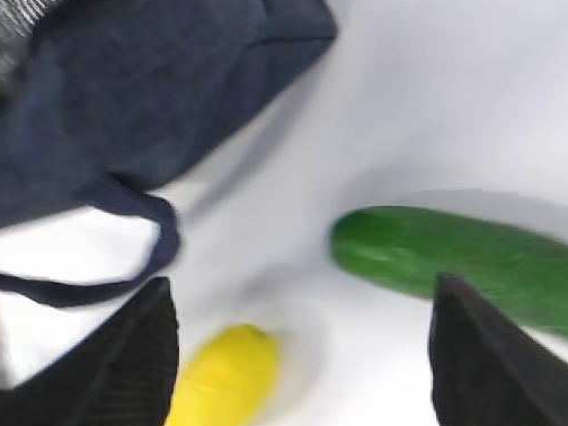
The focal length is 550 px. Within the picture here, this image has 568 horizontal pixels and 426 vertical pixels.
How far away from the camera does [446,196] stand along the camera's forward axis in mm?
280

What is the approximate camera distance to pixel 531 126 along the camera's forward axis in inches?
9.73

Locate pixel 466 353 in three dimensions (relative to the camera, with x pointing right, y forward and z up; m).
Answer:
(0.031, 0.095, -0.024)

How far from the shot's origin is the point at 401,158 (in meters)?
0.306

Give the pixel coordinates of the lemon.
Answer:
[224, 384]

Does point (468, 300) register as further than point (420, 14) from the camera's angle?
No

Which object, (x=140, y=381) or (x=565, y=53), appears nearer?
(x=140, y=381)

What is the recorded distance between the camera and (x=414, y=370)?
0.285m

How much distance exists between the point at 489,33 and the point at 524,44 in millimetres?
21

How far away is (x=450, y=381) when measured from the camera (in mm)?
104

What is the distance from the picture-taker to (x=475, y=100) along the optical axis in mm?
272

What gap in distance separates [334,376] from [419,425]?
2.56 inches

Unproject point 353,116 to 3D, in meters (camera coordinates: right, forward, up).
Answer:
(0.043, 0.342, 0.060)

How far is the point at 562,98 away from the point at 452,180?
6.4cm

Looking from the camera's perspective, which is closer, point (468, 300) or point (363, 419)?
point (468, 300)

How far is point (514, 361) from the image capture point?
8.3 centimetres

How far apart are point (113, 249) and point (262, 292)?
0.176 metres

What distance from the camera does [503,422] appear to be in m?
0.080
